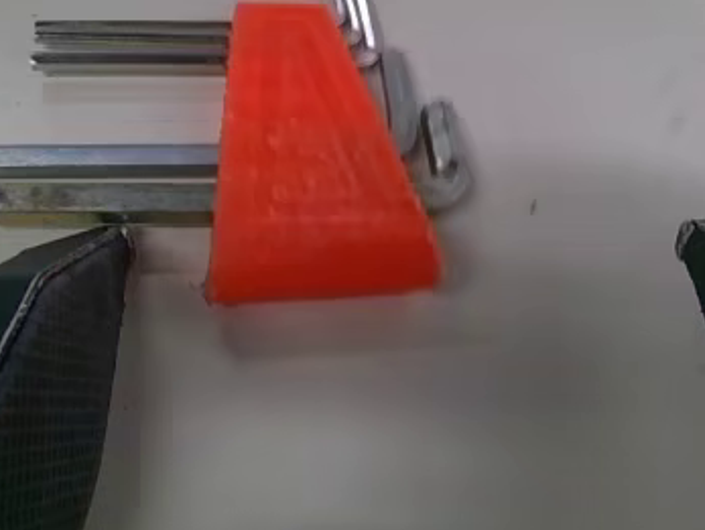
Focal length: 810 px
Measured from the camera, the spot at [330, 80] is 10.3 centimetres away.
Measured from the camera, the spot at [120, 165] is 10.2 centimetres away.
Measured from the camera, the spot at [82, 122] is 10.5 centimetres away.
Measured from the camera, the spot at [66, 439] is 7.5 centimetres away.
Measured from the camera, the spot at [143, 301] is 9.8 centimetres away.
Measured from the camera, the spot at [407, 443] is 9.5 centimetres away.
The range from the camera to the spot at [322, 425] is 9.5 centimetres.
